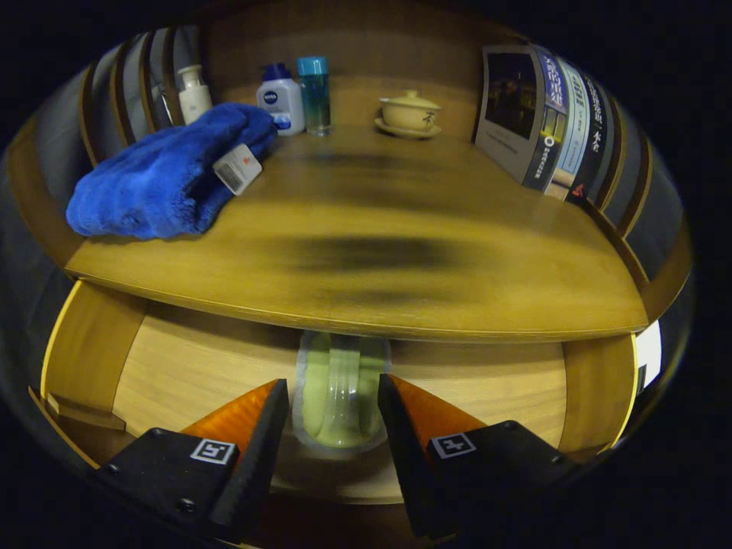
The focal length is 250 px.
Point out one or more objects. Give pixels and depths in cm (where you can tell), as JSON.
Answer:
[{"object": "white lotion bottle", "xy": [282, 99], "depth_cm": 22.6}, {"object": "white pump bottle", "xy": [192, 91]}, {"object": "slim teal bottle", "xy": [314, 95]}, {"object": "saucer", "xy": [409, 133], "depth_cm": 26.7}, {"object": "clear plastic bottle", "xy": [341, 396]}, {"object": "folded blue towel", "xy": [164, 180], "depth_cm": 9.7}]

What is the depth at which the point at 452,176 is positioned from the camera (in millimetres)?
205

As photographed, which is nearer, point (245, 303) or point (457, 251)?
point (245, 303)

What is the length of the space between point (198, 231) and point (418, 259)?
13.3 centimetres

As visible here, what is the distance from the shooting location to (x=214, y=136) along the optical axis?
0.125 m

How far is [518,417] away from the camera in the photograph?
0.539 ft

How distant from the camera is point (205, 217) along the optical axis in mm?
130

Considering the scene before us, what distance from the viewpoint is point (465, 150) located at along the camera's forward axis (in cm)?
27.8

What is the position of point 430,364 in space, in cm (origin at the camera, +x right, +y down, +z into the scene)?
(5.8, 8.8, 20.0)

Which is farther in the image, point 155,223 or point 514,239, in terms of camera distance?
point 514,239

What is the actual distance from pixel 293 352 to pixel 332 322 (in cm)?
12.4

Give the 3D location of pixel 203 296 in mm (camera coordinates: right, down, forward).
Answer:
(-79, 12, 103)

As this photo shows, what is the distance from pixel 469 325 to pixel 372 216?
3.65 inches

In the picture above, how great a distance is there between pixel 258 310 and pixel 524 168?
28.5 cm

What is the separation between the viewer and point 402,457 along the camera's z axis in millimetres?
66

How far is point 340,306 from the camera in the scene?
0.347 ft

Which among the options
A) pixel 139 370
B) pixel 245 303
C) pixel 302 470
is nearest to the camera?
pixel 245 303

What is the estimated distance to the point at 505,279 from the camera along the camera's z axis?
12.2 centimetres
